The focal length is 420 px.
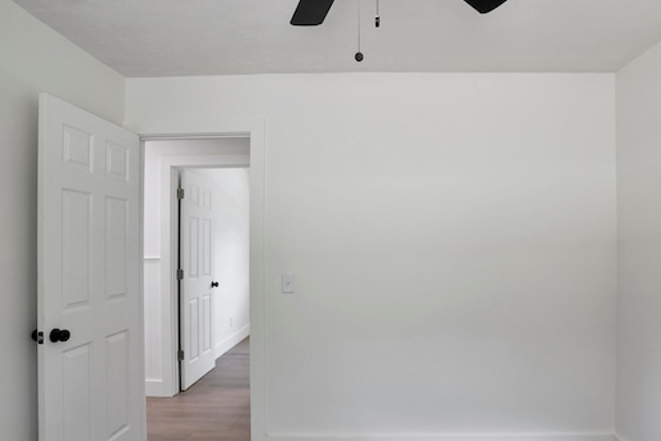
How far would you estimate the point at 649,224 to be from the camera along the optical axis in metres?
2.16

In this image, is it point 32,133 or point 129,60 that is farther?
point 129,60

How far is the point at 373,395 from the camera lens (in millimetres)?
2502

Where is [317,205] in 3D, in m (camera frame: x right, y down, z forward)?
(-0.07, -0.08, 2.59)

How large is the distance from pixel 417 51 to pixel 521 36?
0.52m

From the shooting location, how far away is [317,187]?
260 centimetres

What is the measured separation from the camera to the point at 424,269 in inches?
99.3

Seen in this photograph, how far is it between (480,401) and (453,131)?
65.1 inches

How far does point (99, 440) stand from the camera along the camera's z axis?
225 cm

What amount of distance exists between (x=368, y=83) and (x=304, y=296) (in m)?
1.36

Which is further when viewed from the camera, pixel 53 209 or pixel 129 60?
pixel 129 60

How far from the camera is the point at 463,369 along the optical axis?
8.09ft

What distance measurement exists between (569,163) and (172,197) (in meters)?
3.06

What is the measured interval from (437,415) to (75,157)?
2.41 m

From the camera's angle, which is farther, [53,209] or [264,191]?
[264,191]

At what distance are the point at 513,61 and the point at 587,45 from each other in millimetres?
368

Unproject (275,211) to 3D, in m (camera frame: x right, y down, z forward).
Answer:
(-0.33, -0.05, 2.60)

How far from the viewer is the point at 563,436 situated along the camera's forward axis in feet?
7.83

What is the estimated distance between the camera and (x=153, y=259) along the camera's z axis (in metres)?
3.70

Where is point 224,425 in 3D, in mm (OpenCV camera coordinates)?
(-751, 1470, 2990)

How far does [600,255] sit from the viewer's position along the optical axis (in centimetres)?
244
